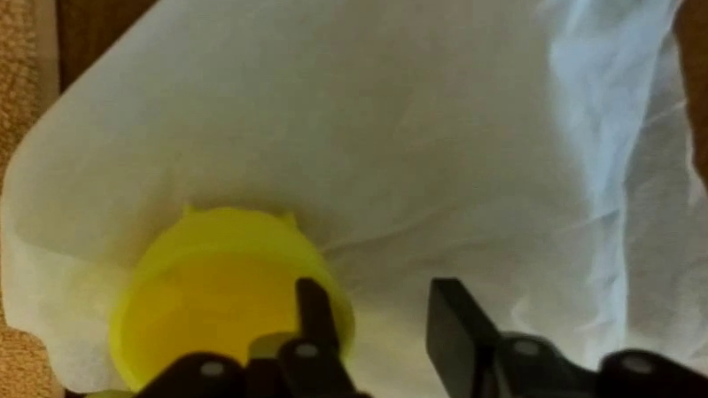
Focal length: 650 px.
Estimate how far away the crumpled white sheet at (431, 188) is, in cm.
16.6
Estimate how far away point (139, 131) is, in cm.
16.4
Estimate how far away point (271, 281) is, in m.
0.166
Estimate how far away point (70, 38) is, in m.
0.153
